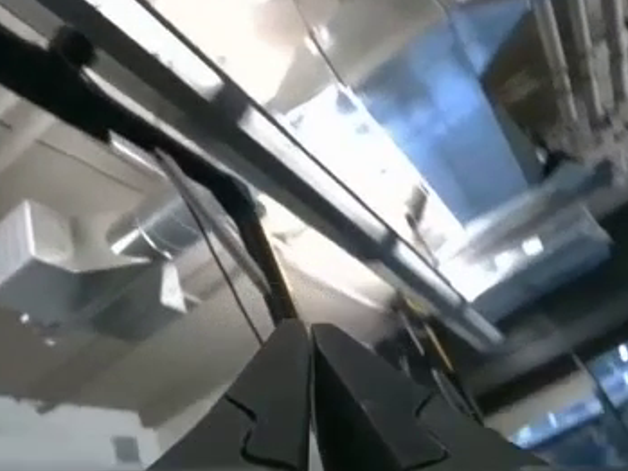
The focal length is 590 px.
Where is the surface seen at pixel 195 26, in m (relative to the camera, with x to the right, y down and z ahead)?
(-0.428, -0.750, 2.089)

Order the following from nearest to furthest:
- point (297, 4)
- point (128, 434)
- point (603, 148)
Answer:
point (297, 4) < point (603, 148) < point (128, 434)

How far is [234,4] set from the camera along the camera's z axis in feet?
6.873

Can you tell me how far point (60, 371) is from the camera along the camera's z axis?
332.4 cm

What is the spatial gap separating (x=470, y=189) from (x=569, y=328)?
1881 millimetres

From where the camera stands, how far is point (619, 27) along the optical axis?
3.067 metres

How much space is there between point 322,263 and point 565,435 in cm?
252.6

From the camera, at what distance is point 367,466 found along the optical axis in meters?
0.074

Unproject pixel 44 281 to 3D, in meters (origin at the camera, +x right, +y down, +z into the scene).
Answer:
(-1.076, 0.182, 2.254)

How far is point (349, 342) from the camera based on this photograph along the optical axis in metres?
0.096

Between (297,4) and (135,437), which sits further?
(135,437)

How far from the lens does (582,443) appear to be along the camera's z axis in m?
4.507

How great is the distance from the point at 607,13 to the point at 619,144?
1245mm

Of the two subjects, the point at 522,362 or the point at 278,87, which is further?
the point at 522,362

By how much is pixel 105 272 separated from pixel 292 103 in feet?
3.438

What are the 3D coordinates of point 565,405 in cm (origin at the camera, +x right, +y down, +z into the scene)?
(190.1, 129.3, 459.6)

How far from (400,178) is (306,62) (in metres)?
0.945

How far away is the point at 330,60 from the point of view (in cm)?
242.2

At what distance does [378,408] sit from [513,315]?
507.6 centimetres

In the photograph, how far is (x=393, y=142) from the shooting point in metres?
2.877

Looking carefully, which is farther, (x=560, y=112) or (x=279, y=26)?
(x=560, y=112)

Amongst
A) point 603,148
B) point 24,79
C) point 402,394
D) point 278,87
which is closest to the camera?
point 402,394

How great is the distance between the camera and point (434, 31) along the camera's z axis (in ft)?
7.787
